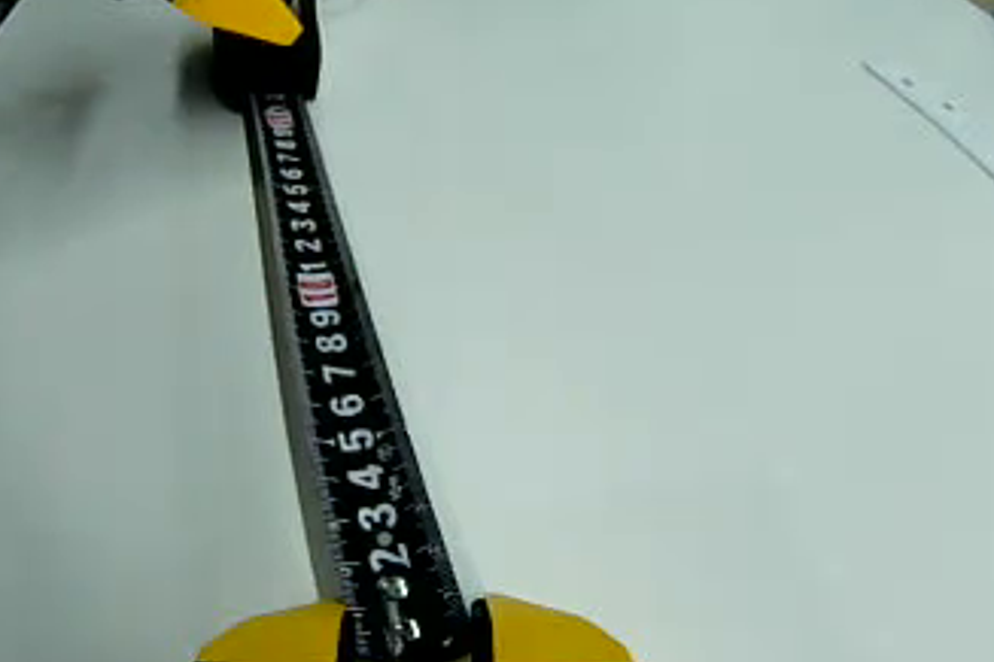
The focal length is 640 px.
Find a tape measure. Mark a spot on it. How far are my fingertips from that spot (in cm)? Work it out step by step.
Where the fingertips would meet: at (435, 575), depth ≈ 12.5 cm
Tape measure: at (363, 484), depth ≈ 13.3 cm
Forward = object depth − fingertip depth = 13.3 − 12.5 = 0.8 cm
Right of the fingertips ≈ -1.5 cm
Down from the fingertips ≈ -1.9 cm
Total distance = √(forward² + right² + down²) = √(0.8² + (-1.5)² + (-1.9)²) = 2.5 cm
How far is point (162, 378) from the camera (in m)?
0.166
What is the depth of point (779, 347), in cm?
16.8
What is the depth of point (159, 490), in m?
0.141
